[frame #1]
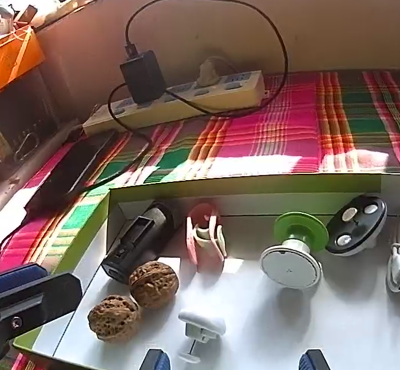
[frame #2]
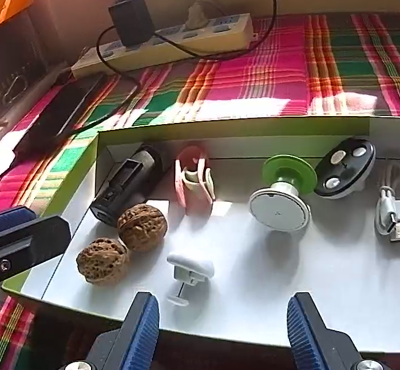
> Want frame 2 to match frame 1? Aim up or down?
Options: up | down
up
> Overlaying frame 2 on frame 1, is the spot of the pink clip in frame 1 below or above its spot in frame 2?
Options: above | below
below
